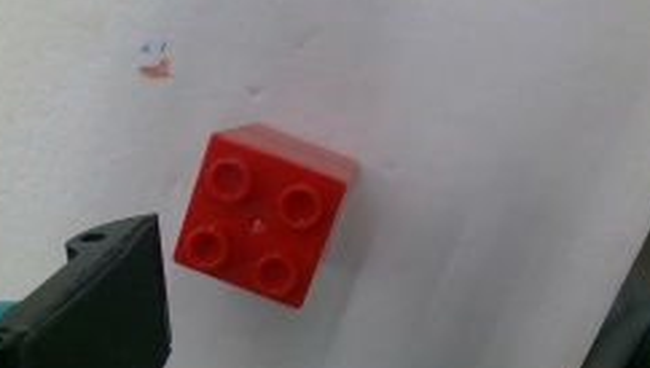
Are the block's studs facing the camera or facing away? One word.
Facing

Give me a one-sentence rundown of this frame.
A red toy brick with four round studs sits on a white surface, with a black gripper finger at the lower left and a dark object at the right edge.

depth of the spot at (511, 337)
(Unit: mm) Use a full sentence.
The z-distance from the camera to the spot at (511, 337) is 160 millimetres.

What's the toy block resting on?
a white surface

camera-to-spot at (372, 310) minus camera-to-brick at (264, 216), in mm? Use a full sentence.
The camera's distance to the spot at (372, 310) is greater than its distance to the brick at (264, 216) by 37 millimetres.

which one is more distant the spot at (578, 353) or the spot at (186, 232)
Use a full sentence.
Comparing the spot at (186, 232) and the spot at (578, 353), the more distant object is the spot at (578, 353).

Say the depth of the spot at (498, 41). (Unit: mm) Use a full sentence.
Judging by eye, the spot at (498, 41) is 151 millimetres from the camera.

